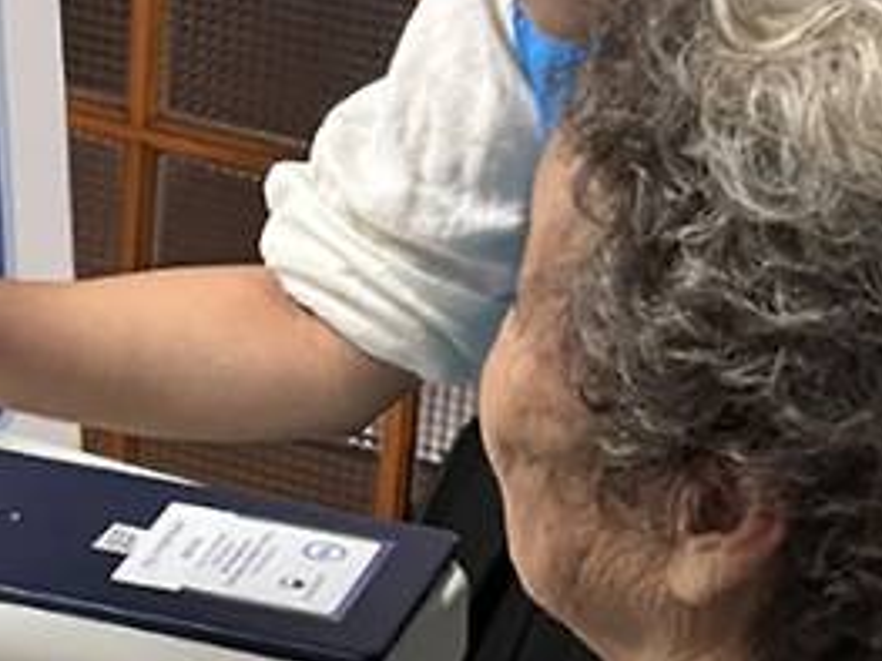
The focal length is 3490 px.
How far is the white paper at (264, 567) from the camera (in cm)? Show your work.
Opposite edges: (124, 539), (366, 579)
Actual size ≈ 13.2 cm
Size in pixels = √((366 - 124)² + (579 - 539)²) = 245 px
Distance = focal length · actual size / size in pixels = 3490 · 13.2 / 245 = 188.0 cm
